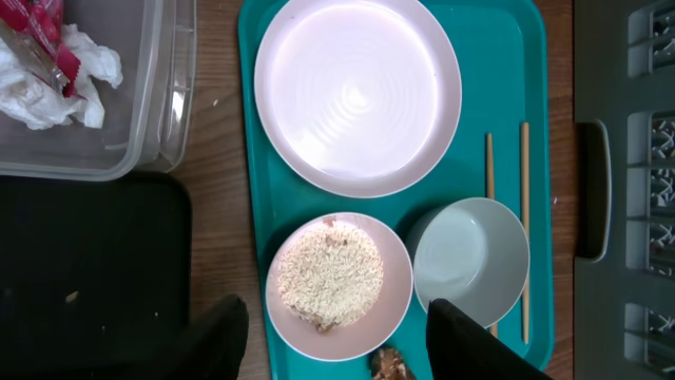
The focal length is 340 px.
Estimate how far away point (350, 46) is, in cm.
30.6
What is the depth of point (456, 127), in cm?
32.0
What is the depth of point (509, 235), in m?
0.32
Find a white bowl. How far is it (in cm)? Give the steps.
Position in the image: (348, 342)
Endpoints: (285, 341), (393, 232)
Size in the image = √((393 - 285)² + (341 - 232)²) = 153 px
Real size ≈ 12.2 cm
Distance = focal length × real size / size in the image = 340 × 12.2 / 153 = 27.1 cm
